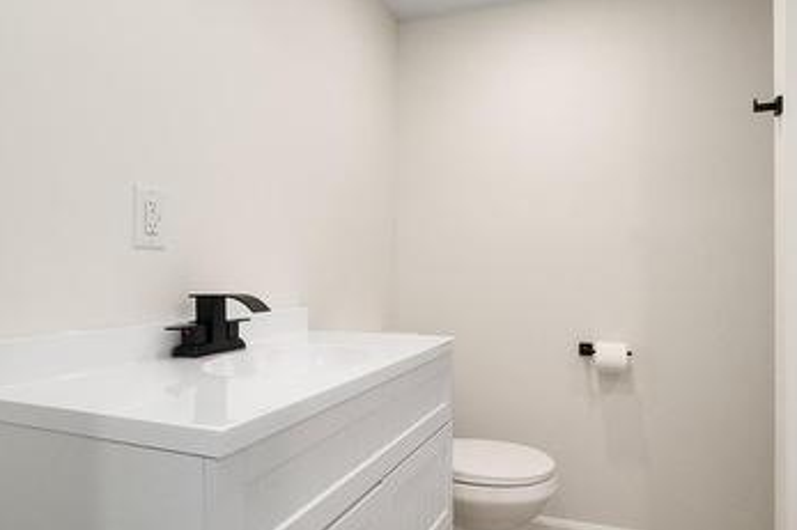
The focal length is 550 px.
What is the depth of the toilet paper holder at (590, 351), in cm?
222.5
